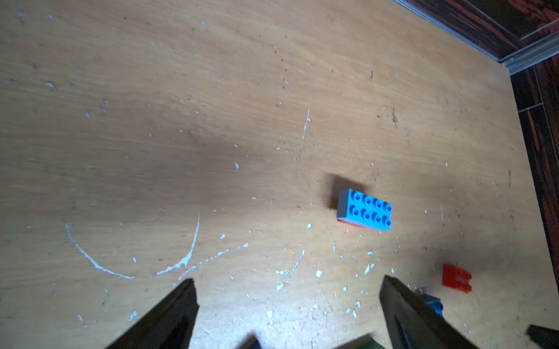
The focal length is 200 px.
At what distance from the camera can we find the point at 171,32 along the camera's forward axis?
21.5 centimetres

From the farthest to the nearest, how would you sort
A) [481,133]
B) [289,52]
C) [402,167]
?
1. [481,133]
2. [402,167]
3. [289,52]

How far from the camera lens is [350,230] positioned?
26.1 cm

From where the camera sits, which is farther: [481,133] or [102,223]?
[481,133]

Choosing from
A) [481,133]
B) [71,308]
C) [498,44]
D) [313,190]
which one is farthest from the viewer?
[498,44]

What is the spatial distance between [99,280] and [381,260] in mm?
309

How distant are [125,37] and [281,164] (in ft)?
0.656

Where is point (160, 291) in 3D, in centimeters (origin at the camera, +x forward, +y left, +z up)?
(17.4, 11.2, -9.5)

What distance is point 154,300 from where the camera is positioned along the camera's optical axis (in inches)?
6.73

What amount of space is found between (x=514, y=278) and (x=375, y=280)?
364 millimetres

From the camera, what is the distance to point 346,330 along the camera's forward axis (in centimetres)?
23.5

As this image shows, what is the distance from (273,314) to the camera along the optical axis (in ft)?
0.679

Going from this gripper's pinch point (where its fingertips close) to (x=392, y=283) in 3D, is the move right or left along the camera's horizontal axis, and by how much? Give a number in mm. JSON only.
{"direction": "right", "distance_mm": 46}

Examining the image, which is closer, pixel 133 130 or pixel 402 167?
pixel 133 130

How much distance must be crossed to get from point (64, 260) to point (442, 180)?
50.2 cm

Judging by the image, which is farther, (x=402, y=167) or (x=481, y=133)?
(x=481, y=133)

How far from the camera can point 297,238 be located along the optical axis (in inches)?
9.08

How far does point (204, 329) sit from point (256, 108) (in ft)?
0.727

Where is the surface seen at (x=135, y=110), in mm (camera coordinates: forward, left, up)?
(189, 146, 60)

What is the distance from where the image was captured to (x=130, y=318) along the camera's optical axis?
16.3 centimetres

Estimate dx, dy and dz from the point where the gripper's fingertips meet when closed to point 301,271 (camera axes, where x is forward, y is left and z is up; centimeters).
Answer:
(13.1, -1.7, -5.2)

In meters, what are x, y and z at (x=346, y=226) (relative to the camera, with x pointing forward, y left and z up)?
(0.260, -0.080, -0.062)

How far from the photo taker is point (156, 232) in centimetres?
17.9

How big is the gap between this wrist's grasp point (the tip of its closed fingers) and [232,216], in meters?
0.126

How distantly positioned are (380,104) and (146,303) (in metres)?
0.384

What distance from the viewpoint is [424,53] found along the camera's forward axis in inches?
16.04

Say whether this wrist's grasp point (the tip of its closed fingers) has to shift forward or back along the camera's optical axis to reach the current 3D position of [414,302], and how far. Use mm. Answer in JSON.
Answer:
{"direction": "back", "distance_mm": 21}
